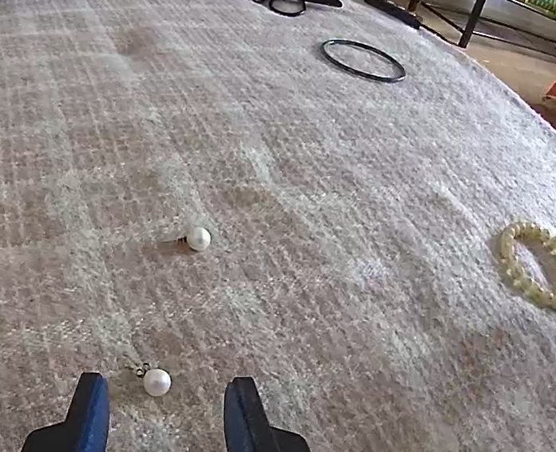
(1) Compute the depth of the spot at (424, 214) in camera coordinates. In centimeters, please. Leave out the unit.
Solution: 24.9
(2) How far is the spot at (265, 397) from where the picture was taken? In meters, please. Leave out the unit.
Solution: 0.153
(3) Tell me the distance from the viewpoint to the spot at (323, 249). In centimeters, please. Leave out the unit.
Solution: 20.8
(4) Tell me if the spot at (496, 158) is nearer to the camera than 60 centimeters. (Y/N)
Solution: Y
